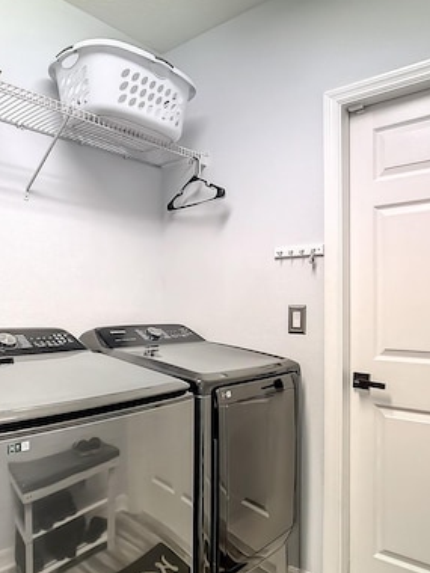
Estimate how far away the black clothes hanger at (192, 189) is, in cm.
243.2
